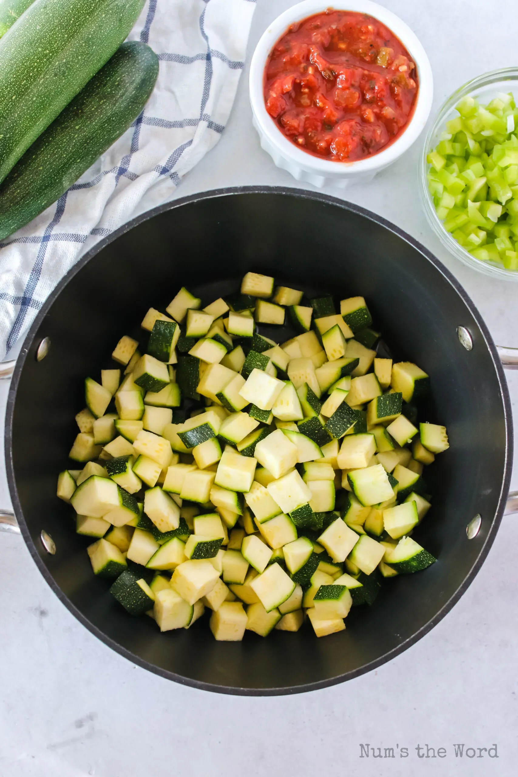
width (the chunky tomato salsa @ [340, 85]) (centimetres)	7.9
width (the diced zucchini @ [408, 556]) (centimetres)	1.8
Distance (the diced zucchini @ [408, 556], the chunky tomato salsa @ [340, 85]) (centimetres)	24.0
